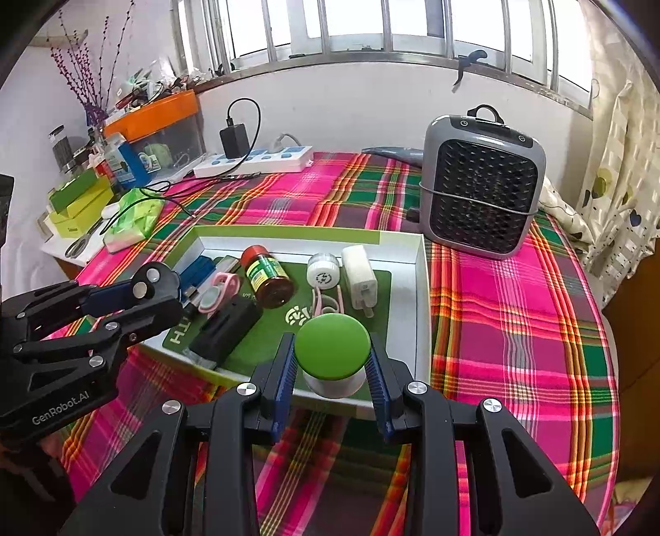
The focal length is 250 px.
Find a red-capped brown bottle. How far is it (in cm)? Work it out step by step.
Position in the image: (266, 276)
Endpoints: (250, 283), (283, 268)
Apparent span = sqrt((283 - 250)^2 + (283 - 268)^2) = 36 px
Physical span ≈ 2.9 cm
Distance from the camera = focal length * physical span / apparent span = 250 * 2.9 / 36 = 20.1 cm
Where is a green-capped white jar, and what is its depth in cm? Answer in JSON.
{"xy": [332, 347], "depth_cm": 10.5}
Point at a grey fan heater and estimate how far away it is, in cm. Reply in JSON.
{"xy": [481, 194], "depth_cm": 18.3}
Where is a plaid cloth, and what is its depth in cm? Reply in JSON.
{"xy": [516, 309], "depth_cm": 18.1}
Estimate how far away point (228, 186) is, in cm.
40.6
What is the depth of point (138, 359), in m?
0.177
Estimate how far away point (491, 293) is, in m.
0.197
